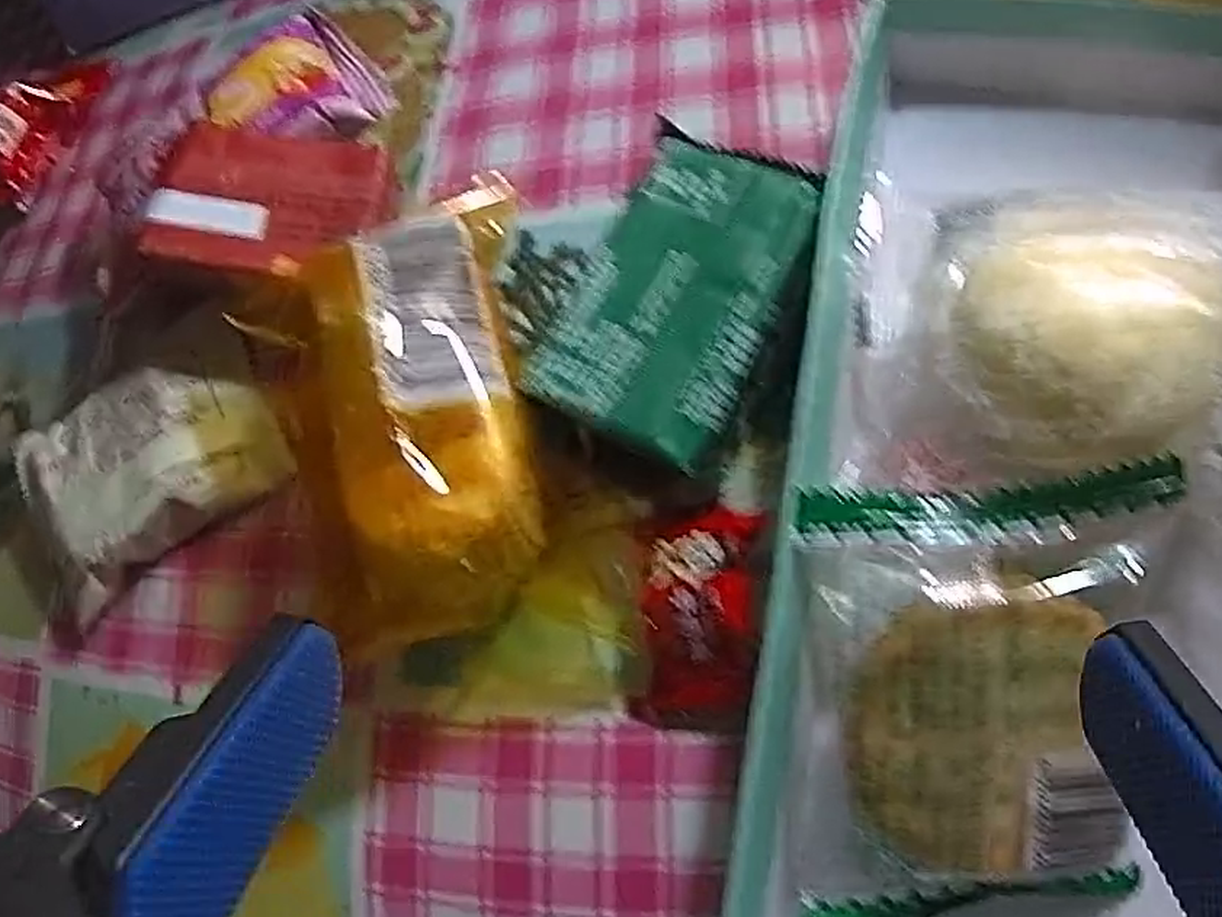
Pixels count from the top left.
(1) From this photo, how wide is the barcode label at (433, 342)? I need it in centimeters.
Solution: about 2.2 centimeters
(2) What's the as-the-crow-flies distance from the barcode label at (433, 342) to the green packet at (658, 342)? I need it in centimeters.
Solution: about 4.4 centimeters
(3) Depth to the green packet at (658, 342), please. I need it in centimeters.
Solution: about 17.6 centimeters
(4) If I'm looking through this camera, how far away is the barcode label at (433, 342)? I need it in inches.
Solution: about 6.4 inches
